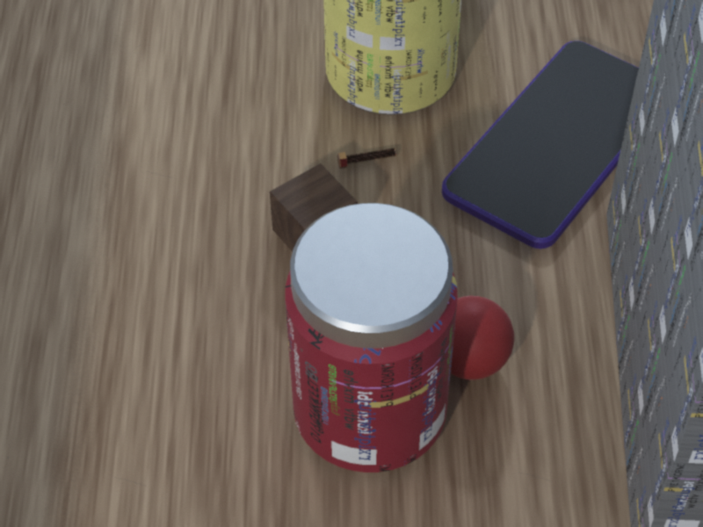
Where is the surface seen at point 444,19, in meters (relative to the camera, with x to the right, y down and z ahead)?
(0.048, -0.127, 0.736)

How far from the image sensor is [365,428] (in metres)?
0.610

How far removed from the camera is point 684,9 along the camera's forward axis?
0.549 m

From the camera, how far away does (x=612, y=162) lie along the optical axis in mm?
751

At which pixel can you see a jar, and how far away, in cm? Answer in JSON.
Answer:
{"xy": [371, 335], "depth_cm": 55.8}

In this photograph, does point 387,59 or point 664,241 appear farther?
point 387,59

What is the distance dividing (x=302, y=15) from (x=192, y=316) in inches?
8.76

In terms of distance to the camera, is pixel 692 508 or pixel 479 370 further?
pixel 479 370

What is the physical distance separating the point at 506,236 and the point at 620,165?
7.2 centimetres

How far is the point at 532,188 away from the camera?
74.0 cm

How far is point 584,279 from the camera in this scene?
2.342 ft

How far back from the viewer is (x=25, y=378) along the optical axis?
2.231ft

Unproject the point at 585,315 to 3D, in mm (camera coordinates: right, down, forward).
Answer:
(116, 26, 700)

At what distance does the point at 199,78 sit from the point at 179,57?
0.069 feet

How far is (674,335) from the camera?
54.6 centimetres

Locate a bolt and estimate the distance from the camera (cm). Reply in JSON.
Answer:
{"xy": [364, 156], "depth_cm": 75.7}

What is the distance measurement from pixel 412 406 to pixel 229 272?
155 mm

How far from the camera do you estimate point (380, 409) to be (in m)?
0.597
